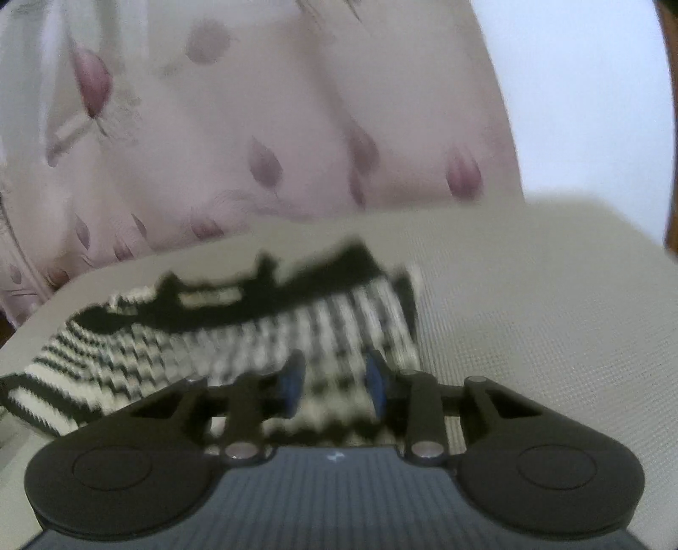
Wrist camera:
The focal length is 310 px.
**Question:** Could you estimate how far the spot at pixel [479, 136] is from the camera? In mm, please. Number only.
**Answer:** 374

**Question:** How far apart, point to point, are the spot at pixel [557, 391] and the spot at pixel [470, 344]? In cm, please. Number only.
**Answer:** 7.2

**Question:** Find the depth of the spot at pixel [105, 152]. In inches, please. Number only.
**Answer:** 16.2

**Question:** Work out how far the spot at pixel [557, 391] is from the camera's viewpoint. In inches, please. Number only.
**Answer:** 5.6

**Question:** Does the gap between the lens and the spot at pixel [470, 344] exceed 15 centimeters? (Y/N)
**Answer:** Y

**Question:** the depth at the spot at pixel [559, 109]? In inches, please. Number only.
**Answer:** 12.8

